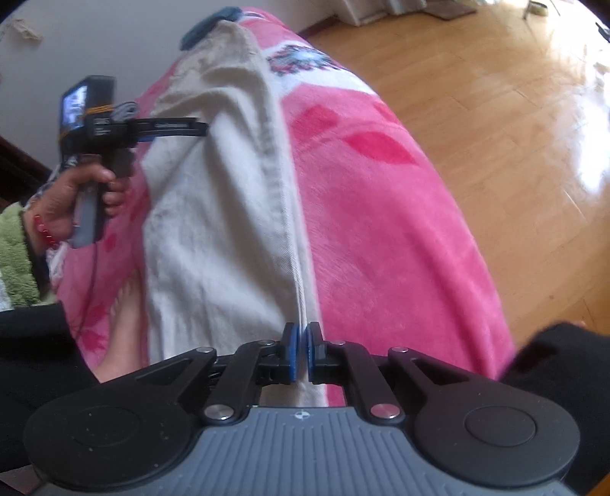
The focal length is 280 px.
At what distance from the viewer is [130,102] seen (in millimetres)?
677

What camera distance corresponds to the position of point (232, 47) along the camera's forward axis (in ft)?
1.42

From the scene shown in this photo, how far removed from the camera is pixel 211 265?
223mm

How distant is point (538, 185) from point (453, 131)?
30.8cm

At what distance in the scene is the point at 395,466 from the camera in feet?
0.13

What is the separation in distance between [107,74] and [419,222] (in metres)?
2.01

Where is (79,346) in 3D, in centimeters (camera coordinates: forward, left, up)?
(35.4, 37.0, -13.7)

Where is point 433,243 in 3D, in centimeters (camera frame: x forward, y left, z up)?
(15.7, -7.9, 1.2)

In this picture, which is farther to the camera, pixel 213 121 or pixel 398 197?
pixel 213 121

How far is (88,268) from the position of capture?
41.4 cm

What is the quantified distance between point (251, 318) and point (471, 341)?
0.14m

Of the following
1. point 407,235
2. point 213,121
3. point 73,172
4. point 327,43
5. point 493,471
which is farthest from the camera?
point 327,43

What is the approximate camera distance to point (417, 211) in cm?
16.9

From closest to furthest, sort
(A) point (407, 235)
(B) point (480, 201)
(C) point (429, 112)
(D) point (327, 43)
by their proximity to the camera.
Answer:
(A) point (407, 235), (B) point (480, 201), (C) point (429, 112), (D) point (327, 43)

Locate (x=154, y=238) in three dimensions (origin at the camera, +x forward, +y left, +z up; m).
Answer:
(0.285, 0.163, 0.028)

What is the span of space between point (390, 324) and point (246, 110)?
0.28 meters

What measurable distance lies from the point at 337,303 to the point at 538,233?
64.0cm

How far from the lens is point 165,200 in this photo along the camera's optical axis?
0.997 feet

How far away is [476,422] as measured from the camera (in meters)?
0.05

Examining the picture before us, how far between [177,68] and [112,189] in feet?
1.75

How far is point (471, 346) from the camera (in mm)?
131

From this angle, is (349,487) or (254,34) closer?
(349,487)
